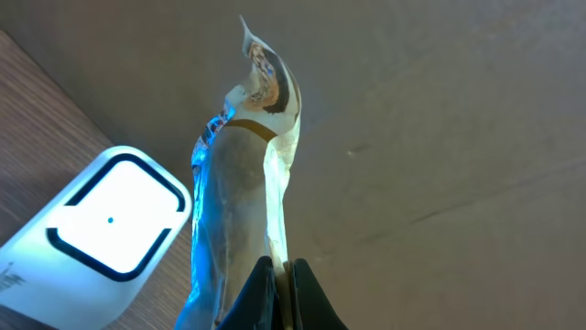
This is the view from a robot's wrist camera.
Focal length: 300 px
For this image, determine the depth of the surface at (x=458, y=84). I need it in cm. About 23.0 centimeters.
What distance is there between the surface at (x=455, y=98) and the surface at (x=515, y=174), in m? My estimate is 0.087 meters.
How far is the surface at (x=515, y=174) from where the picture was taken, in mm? Somewhere near 250 millimeters.
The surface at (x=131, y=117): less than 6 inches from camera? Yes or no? No
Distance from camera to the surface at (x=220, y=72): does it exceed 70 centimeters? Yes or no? No
